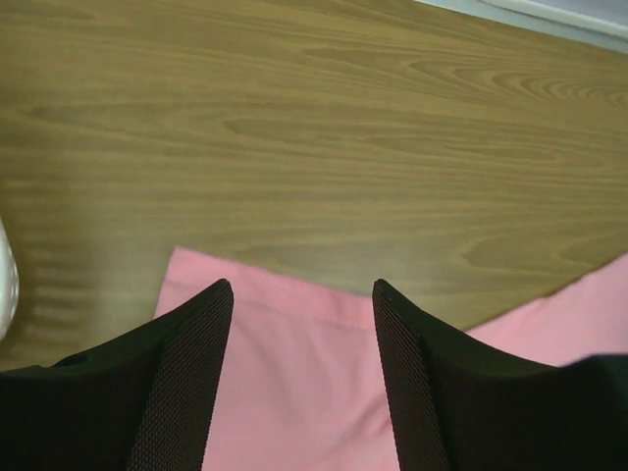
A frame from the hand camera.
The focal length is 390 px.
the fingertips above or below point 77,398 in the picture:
Above.
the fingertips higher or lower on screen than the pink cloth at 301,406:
Higher.
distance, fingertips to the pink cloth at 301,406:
5.8 inches.
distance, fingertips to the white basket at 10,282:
6.7 inches.
